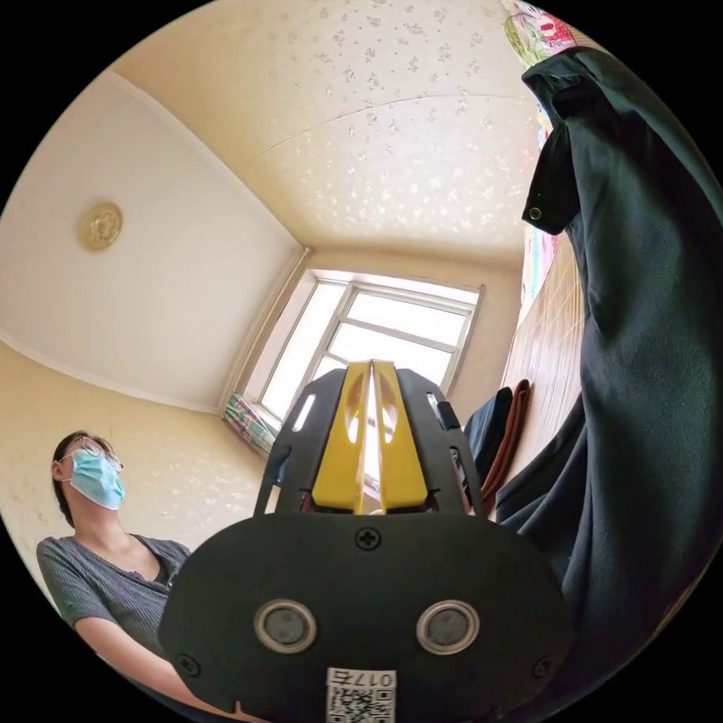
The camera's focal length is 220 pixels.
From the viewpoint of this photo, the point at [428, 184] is 1.22m away.
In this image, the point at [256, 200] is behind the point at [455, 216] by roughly 0.67m.
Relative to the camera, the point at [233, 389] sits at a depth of 2.55m.
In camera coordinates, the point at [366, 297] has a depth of 2.54m.
